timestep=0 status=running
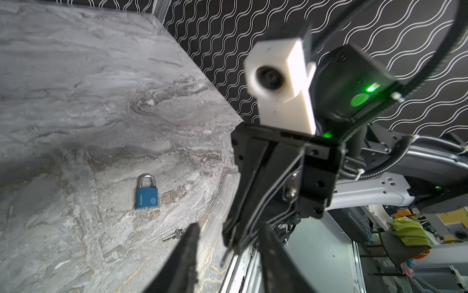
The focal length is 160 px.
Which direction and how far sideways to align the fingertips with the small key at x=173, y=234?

10.9 cm to the left

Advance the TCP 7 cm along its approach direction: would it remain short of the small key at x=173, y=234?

Yes

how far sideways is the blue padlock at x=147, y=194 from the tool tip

15.6 cm to the left

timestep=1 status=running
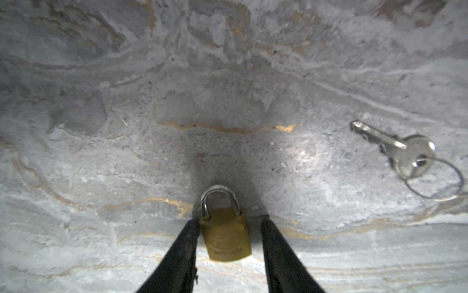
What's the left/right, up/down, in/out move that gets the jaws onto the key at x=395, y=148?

8.1 cm to the right, 4.7 cm up and 0.6 cm forward

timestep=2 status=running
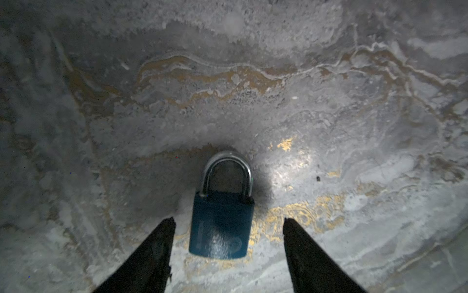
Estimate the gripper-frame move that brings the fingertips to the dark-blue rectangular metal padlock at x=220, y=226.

0.5 cm to the left, 0.0 cm up and 0.3 cm forward

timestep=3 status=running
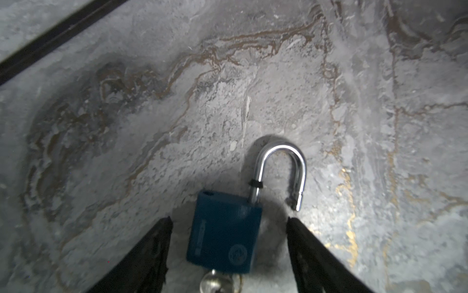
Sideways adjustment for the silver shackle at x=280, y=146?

3.2 cm to the right

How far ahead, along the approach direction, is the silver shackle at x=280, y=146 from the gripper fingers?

2.5 cm

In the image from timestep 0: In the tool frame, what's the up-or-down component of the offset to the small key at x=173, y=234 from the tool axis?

21.7 cm down

